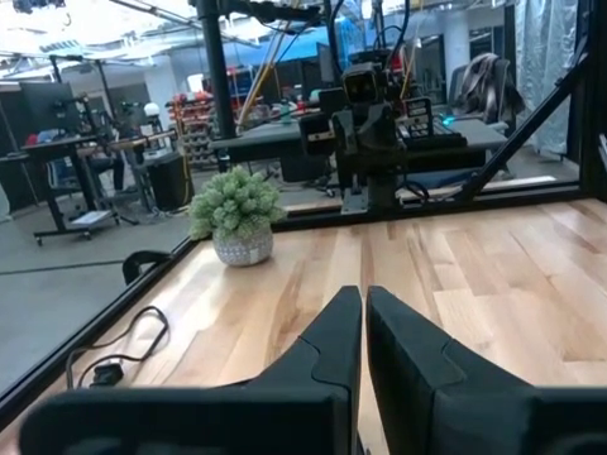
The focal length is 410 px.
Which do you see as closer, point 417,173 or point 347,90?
point 347,90

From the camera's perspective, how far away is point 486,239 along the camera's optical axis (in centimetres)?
55.5

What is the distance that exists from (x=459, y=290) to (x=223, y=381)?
0.889 ft

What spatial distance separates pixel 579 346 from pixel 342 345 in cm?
36.4

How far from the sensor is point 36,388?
0.404 metres

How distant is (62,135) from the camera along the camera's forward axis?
426.6 cm

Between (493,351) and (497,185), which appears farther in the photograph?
(497,185)

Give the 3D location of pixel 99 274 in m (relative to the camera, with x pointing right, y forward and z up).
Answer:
(-1.438, 2.950, -0.335)

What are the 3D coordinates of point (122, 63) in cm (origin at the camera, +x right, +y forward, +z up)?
(-206.5, 477.1, 186.8)

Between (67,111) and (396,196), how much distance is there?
178.56 inches

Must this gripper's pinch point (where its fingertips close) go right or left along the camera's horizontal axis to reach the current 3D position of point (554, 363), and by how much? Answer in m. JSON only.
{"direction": "right", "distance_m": 0.192}

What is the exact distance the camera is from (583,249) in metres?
0.485

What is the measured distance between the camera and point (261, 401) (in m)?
0.035

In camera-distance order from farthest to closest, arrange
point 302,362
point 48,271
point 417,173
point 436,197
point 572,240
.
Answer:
point 48,271
point 417,173
point 436,197
point 572,240
point 302,362

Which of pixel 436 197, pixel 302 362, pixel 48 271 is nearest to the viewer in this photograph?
pixel 302 362

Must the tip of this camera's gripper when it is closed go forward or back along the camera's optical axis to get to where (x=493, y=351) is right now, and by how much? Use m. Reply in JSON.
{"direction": "forward", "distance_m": 0.241}

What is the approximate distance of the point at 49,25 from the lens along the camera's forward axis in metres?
4.577

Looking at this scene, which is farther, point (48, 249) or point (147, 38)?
point (147, 38)

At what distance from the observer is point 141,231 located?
12.155ft

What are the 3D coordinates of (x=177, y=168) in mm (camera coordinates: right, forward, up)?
(-1300, 4322, 609)

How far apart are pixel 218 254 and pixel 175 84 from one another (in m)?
4.789

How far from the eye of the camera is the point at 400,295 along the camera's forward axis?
0.467 m

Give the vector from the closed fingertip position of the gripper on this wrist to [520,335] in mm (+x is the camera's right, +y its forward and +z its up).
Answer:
(185, 257, -80)

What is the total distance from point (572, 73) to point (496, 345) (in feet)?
1.681

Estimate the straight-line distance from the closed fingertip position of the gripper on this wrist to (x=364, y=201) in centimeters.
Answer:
63.5

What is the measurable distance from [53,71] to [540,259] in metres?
5.489

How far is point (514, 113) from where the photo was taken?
253.0 centimetres
